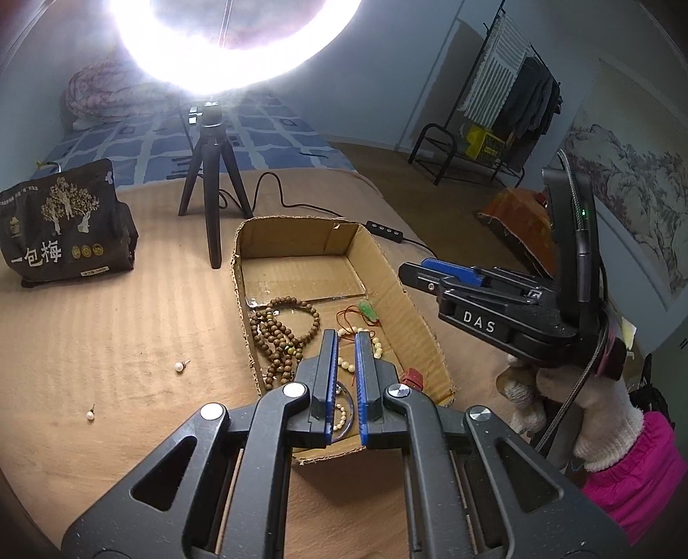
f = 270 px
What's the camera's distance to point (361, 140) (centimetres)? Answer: The distance between the lens and point (361, 140) is 180.8 centimetres.
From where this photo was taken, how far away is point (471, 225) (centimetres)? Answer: Looking through the camera, point (471, 225) is about 146.1 centimetres away.
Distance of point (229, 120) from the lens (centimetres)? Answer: The depth of point (229, 120) is 72.7 centimetres.
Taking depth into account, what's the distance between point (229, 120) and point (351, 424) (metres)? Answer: Going straight from point (229, 120) to point (351, 424) covers 0.915 metres.
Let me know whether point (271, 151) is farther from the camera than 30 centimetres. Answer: Yes
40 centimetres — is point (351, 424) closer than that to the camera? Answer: Yes
